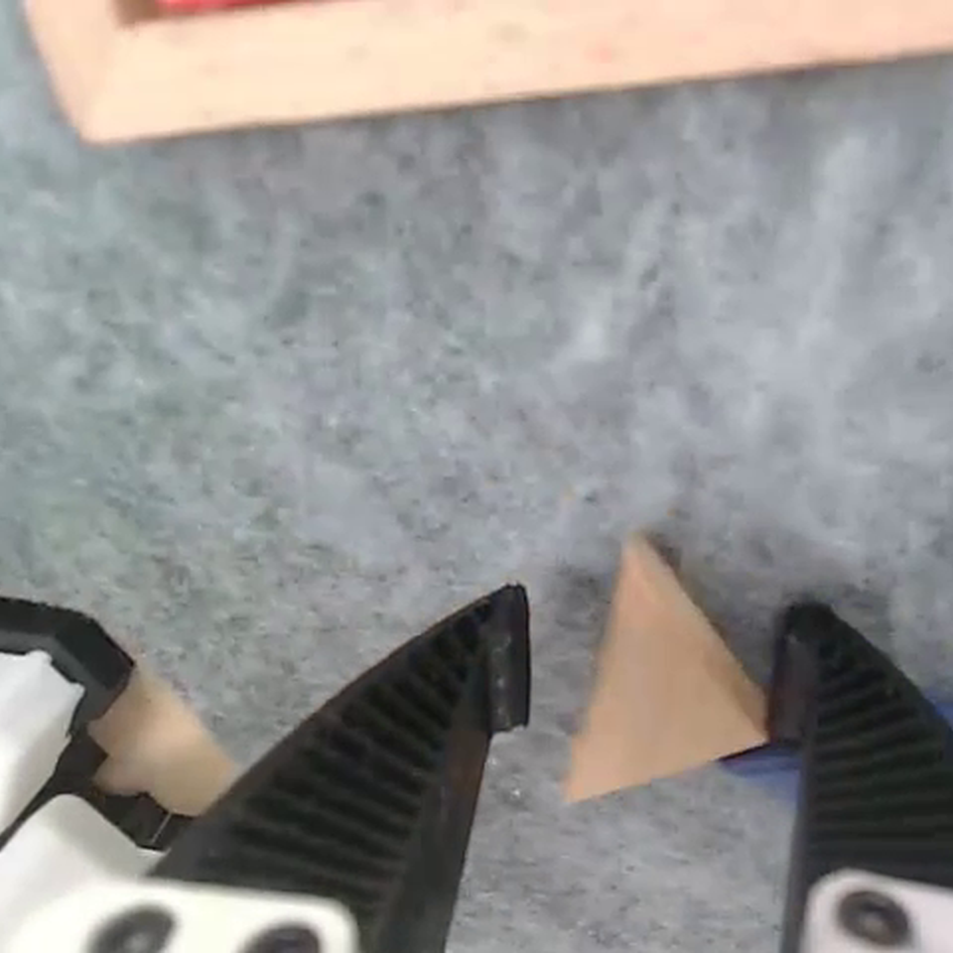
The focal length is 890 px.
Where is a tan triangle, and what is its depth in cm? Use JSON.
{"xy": [674, 705], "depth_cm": 12.1}
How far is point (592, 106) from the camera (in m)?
0.085
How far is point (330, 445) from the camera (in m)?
0.112
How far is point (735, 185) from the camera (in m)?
0.086
